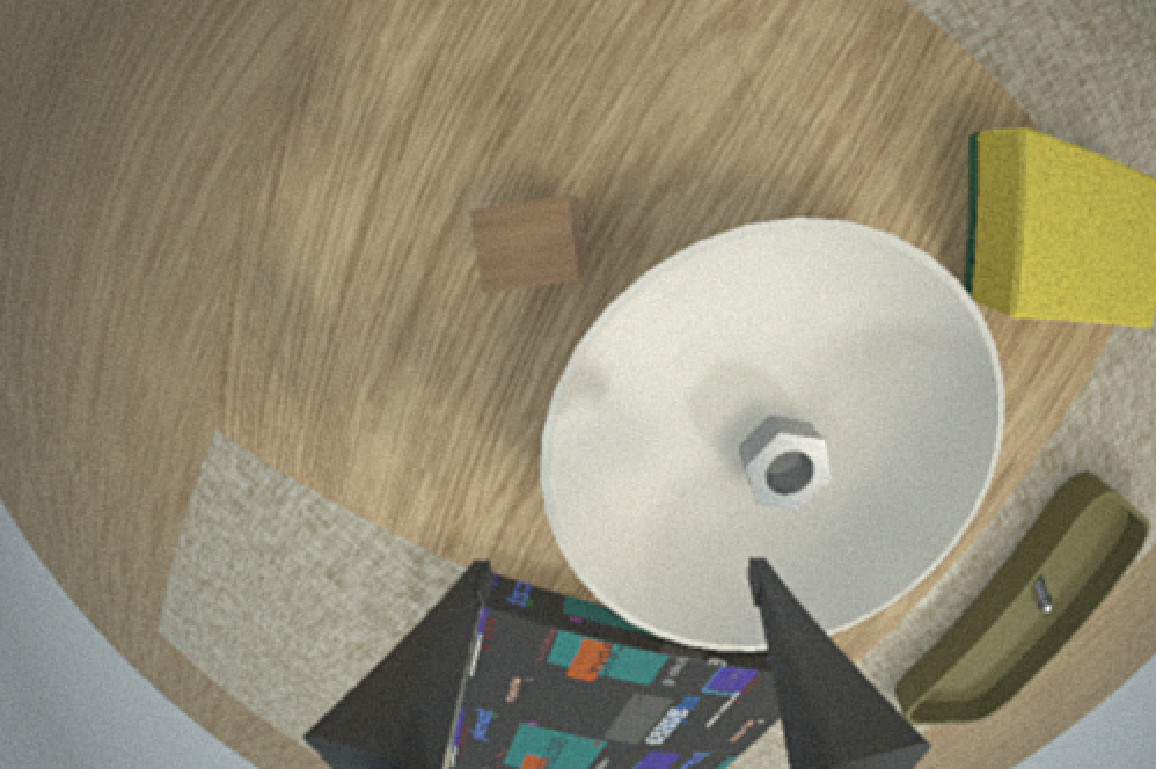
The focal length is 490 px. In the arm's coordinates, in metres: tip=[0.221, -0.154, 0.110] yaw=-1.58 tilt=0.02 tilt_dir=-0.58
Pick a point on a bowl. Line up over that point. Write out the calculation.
Bowl: at (749, 360)
Where the gripper would land: (620, 505)
Gap right in the image ≈ 0.051 m
Gap up in the image ≈ 0.053 m
Image right, in the arm's axes = (cos(yaw), sin(yaw)) = (cos(-1.58), sin(-1.58)) = (-0.009, -1.000)
Image up, in the arm's axes = (-sin(yaw), cos(yaw)) = (1.000, -0.009)
Move = gap right × image right + gap up × image up = 0.051 × (-0.009, -1.000) + 0.053 × (1.000, -0.009) = (0.053, -0.051) m
New position = tip + move = (0.221, -0.154) + (0.053, -0.051) = (0.274, -0.205) m
Length of the move = √(0.053² + (-0.051)²) = 0.074 m
Lined up before moving (within 0.02 m)? 0.074 ≥ 0.02, so no
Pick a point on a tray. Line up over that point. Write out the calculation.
Tray: at (1025, 626)
Where the gripper would land: (620, 505)
Gap right in the image ≈ 0.294 m
Gap up in the image ≈ -0.152 m
Image right, in the arm's axes = (cos(yaw), sin(yaw)) = (cos(-1.58), sin(-1.58)) = (-0.009, -1.000)
Image up, in the arm's axes = (-sin(yaw), cos(yaw)) = (1.000, -0.009)
Move = gap right × image right + gap up × image up = 0.294 × (-0.009, -1.000) + (-0.152) × (1.000, -0.009) = (-0.155, -0.293) m
New position = tip + move = (0.221, -0.154) + (-0.155, -0.293) = (0.066, -0.447) m
Length of the move = √((-0.155)² + (-0.293)²) = 0.331 m
Lined up before moving (within 0.02 m)? 0.331 ≥ 0.02, so no
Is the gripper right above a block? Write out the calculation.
Block: at (531, 244)
Where the gripper would land: (620, 505)
Gap right in the image ≈ -0.021 m
Gap up in the image ≈ 0.101 m
Image right, in the arm's axes = (cos(yaw), sin(yaw)) = (cos(-1.58), sin(-1.58)) = (-0.009, -1.000)
Image up, in the arm's axes = (-sin(yaw), cos(yaw)) = (1.000, -0.009)
Move = gap right × image right + gap up × image up = -0.021 × (-0.009, -1.000) + 0.101 × (1.000, -0.009) = (0.101, 0.020) m
New position = tip + move = (0.221, -0.154) + (0.101, 0.020) = (0.322, -0.134) m
Length of the move = √(0.101² + 0.020²) = 0.103 m
Lined up (within 0.02 m)? 0.103 ≥ 0.02, so no
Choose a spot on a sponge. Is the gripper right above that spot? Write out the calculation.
Sponge: at (1062, 230)
Where the gripper would land: (620, 505)
Gap right in the image ≈ 0.170 m
Gap up in the image ≈ 0.118 m
Image right, in the arm's axes = (cos(yaw), sin(yaw)) = (cos(-1.58), sin(-1.58)) = (-0.009, -1.000)
Image up, in the arm's axes = (-sin(yaw), cos(yaw)) = (1.000, -0.009)
Move = gap right × image right + gap up × image up = 0.170 × (-0.009, -1.000) + 0.118 × (1.000, -0.009) = (0.116, -0.171) m
New position = tip + move = (0.221, -0.154) + (0.116, -0.171) = (0.337, -0.325) m
Length of the move = √(0.116² + (-0.171)²) = 0.207 m
Lined up (within 0.02 m)? 0.207 ≥ 0.02, so no
